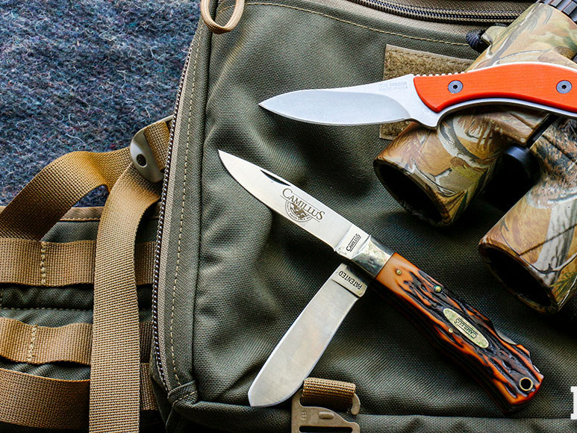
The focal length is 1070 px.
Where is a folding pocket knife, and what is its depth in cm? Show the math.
Position in the image: (394, 285)
Opposite edges: (219, 155), (533, 393)
Apparent size = sqrt((533 - 219)^2 + (393 - 155)^2) = 394 px
Real size: about 18.1 cm
Depth = focal length * real size / apparent size = 1070 * 18.1 / 394 = 49.2 cm
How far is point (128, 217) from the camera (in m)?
0.546
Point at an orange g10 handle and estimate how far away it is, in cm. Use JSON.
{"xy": [518, 87], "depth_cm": 48.5}
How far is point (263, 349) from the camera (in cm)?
49.7
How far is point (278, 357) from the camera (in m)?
0.488
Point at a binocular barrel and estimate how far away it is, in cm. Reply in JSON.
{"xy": [493, 131], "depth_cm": 49.0}
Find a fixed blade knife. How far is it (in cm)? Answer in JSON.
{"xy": [451, 95], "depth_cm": 49.2}
